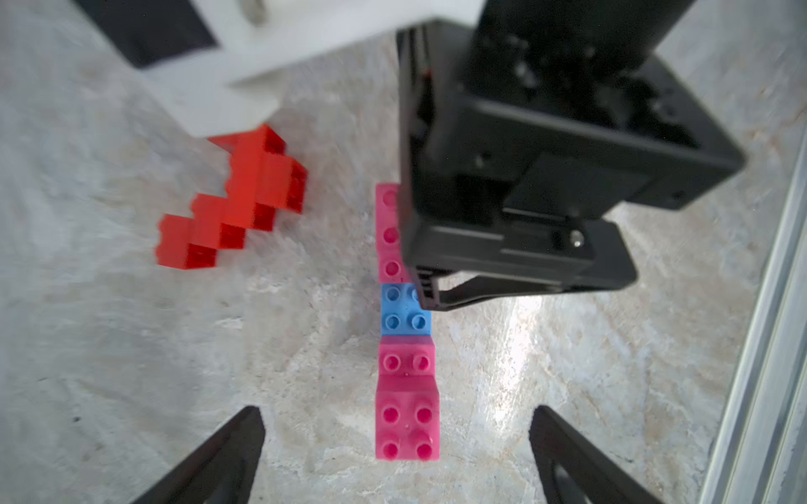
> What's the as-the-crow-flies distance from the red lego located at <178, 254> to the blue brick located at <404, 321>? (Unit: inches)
6.0 inches.
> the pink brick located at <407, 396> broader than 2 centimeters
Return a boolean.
True
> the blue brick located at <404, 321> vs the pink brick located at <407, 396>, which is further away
The blue brick.
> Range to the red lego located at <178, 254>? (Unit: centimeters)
18.2 centimeters.
